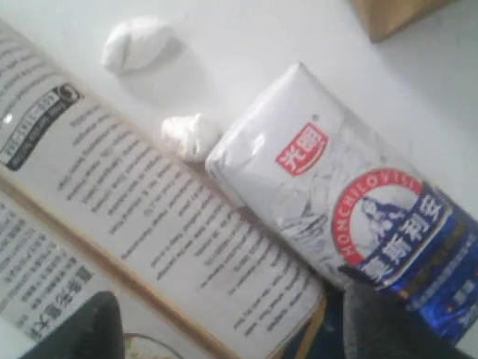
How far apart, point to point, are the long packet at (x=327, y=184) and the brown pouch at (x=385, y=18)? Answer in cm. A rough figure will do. about 8 cm
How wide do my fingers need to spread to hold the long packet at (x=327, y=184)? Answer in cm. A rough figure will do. about 4 cm
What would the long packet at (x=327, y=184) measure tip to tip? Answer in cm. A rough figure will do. about 10 cm
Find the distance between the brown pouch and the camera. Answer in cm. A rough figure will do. about 17 cm
